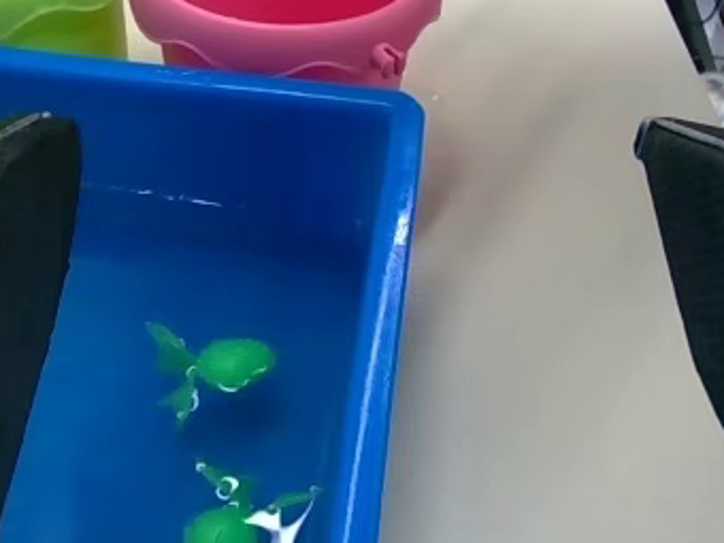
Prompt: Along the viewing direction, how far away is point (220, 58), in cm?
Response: 27.4 cm

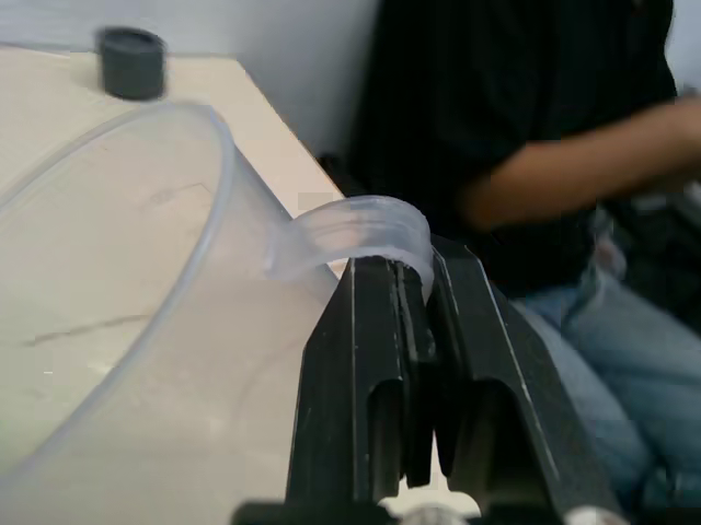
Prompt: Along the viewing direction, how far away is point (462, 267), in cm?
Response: 7.2 cm

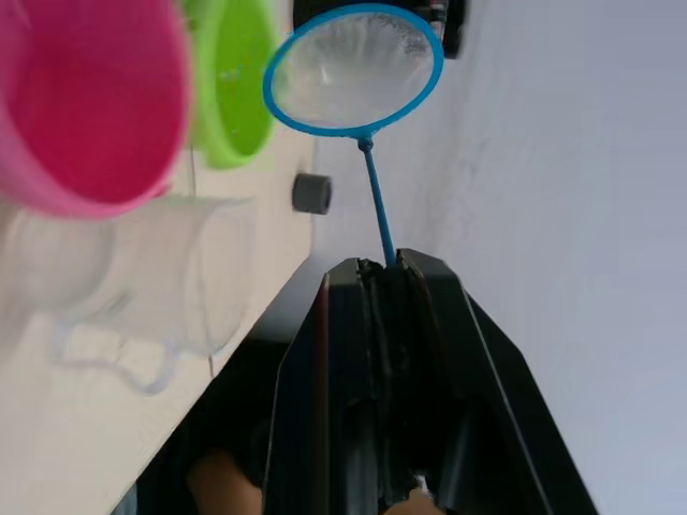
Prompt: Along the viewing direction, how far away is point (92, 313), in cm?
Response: 25.1 cm

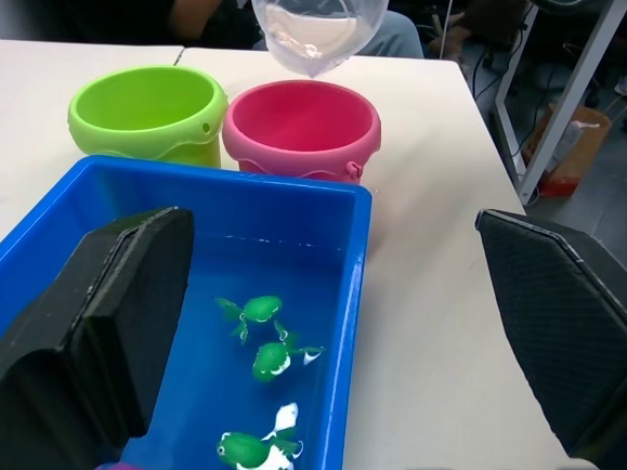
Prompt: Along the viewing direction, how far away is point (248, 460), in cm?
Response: 19.7 cm

